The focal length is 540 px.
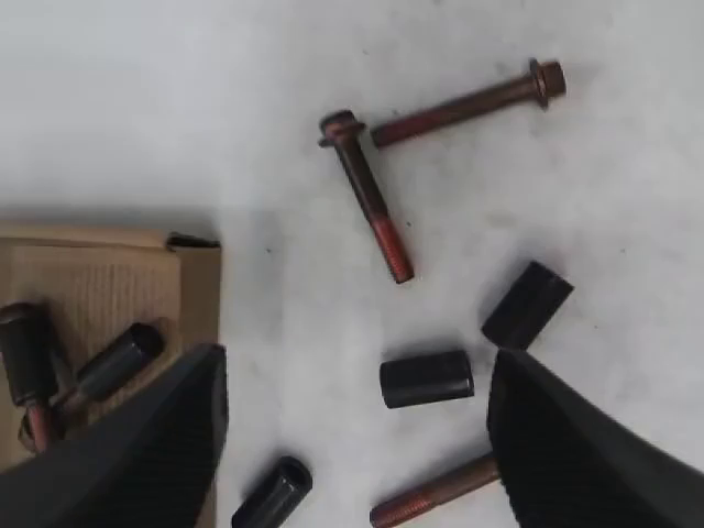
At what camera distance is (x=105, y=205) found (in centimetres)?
25.7

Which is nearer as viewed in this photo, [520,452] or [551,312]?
[520,452]

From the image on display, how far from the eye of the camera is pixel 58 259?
0.848ft

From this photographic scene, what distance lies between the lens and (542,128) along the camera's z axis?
0.220 metres

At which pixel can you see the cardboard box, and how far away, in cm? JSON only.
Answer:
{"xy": [199, 276], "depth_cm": 22.4}

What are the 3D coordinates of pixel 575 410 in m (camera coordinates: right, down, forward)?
(0.036, 0.028, 0.089)

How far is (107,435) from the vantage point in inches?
3.14

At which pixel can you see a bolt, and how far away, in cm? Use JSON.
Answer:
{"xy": [433, 492], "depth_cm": 21.6}

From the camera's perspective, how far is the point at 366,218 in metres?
0.225

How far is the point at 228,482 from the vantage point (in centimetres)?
24.3

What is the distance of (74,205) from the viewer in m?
0.260

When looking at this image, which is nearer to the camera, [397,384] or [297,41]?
[397,384]

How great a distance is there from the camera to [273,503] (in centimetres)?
22.3

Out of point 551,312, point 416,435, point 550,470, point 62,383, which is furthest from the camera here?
point 62,383

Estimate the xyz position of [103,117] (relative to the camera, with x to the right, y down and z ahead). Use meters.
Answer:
(-0.118, -0.058, 0.259)

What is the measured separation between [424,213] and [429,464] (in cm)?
10.3

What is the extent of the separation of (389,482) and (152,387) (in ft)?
0.529

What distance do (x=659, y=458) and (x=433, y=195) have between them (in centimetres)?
15.9

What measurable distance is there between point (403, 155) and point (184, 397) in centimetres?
15.9
